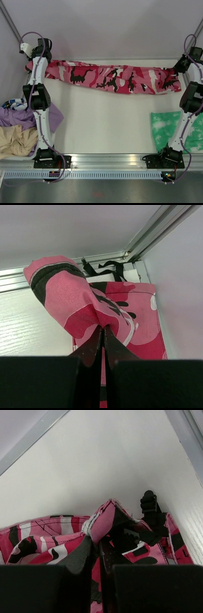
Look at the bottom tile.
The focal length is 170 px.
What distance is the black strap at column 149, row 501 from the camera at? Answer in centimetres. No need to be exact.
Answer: about 20 cm
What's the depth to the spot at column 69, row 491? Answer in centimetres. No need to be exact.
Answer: about 25 cm
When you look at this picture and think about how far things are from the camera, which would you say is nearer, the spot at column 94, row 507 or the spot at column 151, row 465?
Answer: the spot at column 151, row 465
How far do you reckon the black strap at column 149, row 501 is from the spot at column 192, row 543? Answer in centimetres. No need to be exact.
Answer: about 7 cm
